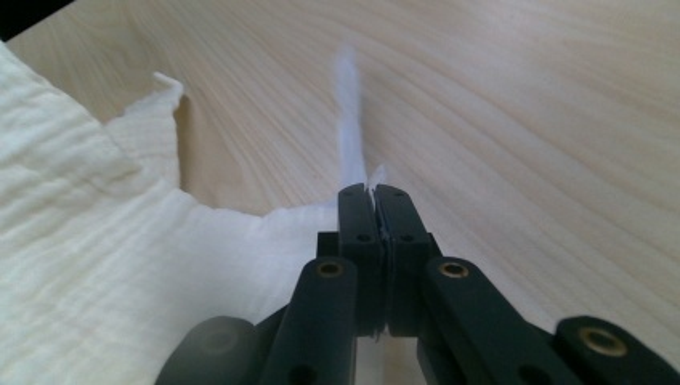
Question: Guess how far the surface at <663, 275> is from the lens.
A: 5.1 cm B: 10.5 cm
Answer: B

Question: Range to the surface at <175, 292>?
A: 22.3 cm B: 13.0 cm
Answer: B

Question: Give an estimate of the distance between the surface at <663, 275> and the surface at <175, 292>.
A: 7.7 cm B: 16.2 cm
Answer: B

Question: what depth is the surface at <526, 302> at
A: 11.1 cm B: 7.2 cm
Answer: A

Question: What's the length of the vector from the surface at <483, 251> to the surface at <113, 117>?
A: 23.6 cm B: 14.5 cm
Answer: A

Question: Tell me how much more distant the surface at <50, 69> is than the surface at <483, 251>.
A: 9.3 cm B: 4.9 cm C: 17.4 cm D: 2.6 cm
Answer: C

Question: I want to know how far the surface at <113, 117> is from the camera.
A: 13.1 cm B: 7.6 cm C: 39.6 cm D: 22.8 cm
Answer: D

Question: Give me the depth of the surface at <239, 72>.
A: 12.4 cm B: 21.6 cm
Answer: B

